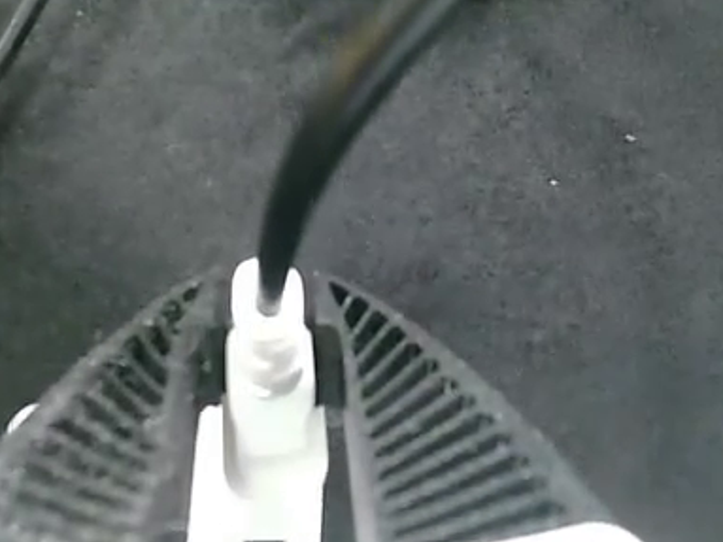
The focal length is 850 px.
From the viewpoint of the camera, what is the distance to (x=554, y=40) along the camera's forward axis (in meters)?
0.198

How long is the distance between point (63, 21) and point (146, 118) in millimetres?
28

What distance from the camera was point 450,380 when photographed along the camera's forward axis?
10.7 centimetres

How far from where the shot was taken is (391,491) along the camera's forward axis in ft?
0.303

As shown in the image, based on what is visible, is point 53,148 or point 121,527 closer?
point 121,527

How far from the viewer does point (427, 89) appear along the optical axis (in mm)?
187

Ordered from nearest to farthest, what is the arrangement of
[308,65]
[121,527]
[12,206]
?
[121,527], [12,206], [308,65]

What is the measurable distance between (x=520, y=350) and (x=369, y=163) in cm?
4.9

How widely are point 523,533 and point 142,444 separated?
1.61 inches

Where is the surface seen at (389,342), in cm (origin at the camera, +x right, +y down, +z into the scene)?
(0.4, 1.0, 11.6)

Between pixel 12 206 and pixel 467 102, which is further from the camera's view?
pixel 467 102

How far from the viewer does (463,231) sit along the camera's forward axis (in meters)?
0.180

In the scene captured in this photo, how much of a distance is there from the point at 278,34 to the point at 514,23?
5.6cm

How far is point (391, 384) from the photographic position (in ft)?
0.353

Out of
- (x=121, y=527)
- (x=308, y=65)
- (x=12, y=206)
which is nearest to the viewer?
(x=121, y=527)

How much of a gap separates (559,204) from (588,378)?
3.7 centimetres

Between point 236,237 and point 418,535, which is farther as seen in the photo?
point 236,237

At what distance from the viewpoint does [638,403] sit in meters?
0.178

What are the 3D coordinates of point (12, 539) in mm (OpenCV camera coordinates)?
(-33, 25, 83)

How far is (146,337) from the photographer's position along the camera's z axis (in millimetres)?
111

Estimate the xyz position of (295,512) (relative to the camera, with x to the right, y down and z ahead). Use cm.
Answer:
(-1.0, 3.6, 13.3)

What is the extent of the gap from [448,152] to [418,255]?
0.082 feet

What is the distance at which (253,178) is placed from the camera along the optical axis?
0.173 metres
